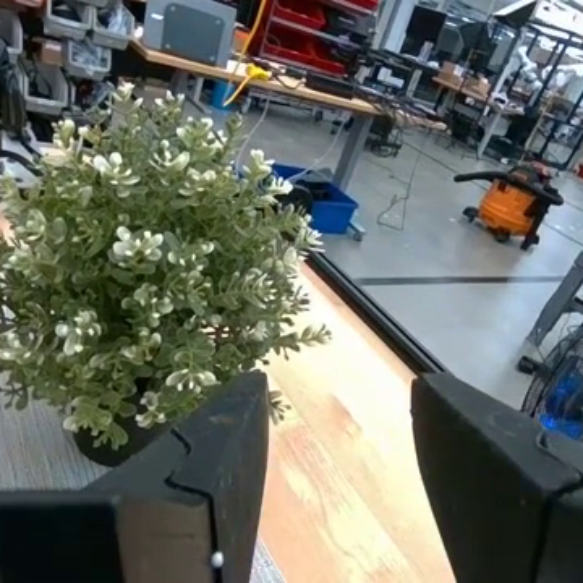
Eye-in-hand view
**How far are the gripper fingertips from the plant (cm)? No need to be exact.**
15 cm

